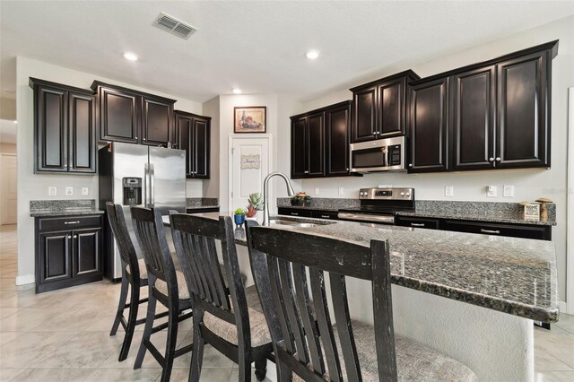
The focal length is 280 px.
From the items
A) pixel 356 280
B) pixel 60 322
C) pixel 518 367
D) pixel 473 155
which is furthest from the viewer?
pixel 473 155

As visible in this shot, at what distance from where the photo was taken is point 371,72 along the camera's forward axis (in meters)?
3.82

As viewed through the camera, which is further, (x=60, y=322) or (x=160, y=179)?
(x=160, y=179)

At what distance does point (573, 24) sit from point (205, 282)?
152 inches

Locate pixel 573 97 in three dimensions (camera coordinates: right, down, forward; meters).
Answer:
(2.63, -0.86, 2.53)

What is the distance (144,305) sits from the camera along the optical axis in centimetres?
278

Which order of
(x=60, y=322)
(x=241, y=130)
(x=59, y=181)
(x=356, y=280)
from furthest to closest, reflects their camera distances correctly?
(x=241, y=130) → (x=59, y=181) → (x=60, y=322) → (x=356, y=280)

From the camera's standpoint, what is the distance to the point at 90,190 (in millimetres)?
3873

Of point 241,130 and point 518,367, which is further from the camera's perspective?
point 241,130

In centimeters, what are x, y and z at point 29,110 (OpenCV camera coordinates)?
(-323, -100, 346)

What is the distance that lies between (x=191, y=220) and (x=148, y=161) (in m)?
3.11

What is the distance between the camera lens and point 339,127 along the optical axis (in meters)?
4.17

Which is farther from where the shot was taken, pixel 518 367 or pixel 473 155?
pixel 473 155

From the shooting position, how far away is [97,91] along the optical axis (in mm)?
3670

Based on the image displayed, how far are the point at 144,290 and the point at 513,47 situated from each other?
4.81m

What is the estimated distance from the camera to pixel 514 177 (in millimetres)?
2846

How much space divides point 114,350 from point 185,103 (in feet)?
13.7

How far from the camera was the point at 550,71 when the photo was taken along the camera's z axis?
2.44m

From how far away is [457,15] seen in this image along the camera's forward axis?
2.56 meters

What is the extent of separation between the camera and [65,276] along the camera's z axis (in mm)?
3236

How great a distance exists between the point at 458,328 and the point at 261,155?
13.4ft

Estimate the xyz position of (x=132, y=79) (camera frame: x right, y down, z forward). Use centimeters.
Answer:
(-228, -165, 407)

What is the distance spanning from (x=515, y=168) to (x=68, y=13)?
4422mm
